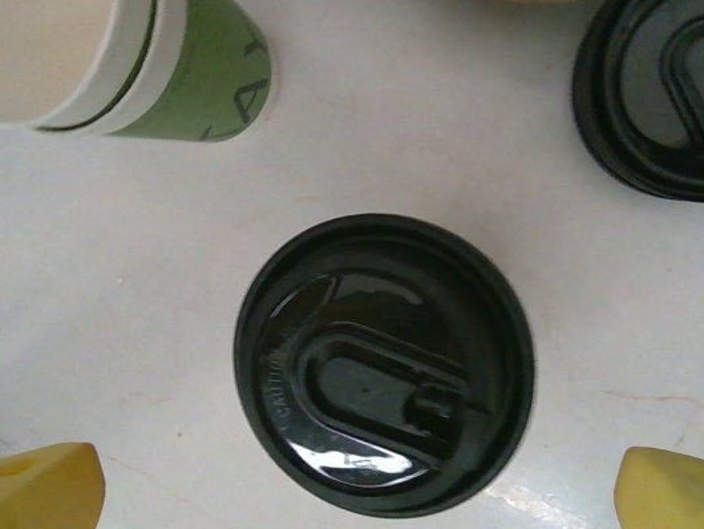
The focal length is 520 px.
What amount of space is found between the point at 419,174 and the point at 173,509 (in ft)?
0.803

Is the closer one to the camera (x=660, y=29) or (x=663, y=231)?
(x=660, y=29)

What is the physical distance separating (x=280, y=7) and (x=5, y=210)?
21.7cm

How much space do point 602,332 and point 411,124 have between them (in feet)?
0.423

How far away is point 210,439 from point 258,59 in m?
0.206

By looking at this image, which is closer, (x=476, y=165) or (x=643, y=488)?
(x=643, y=488)

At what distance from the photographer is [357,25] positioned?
9.97 inches

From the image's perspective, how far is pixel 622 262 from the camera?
22.6 centimetres

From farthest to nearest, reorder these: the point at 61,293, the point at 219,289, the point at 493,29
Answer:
the point at 61,293, the point at 219,289, the point at 493,29

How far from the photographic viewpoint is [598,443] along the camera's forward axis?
0.768ft

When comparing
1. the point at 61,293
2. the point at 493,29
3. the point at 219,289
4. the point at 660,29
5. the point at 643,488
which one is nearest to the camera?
the point at 643,488

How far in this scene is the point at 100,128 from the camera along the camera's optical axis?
175mm

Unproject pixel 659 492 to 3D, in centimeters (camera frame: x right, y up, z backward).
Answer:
(4.9, -3.6, -8.1)

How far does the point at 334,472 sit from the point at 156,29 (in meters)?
0.142

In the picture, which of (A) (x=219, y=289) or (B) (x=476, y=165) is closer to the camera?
(B) (x=476, y=165)

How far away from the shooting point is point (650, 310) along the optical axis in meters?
0.224

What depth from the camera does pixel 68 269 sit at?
0.319m

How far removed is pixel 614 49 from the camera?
0.178 m

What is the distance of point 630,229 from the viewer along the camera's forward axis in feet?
0.735

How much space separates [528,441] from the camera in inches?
9.58

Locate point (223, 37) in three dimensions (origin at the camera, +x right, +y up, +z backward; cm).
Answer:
(-4.9, 8.7, -20.3)

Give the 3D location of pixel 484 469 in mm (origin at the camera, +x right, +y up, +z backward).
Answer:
(34, -54, -134)
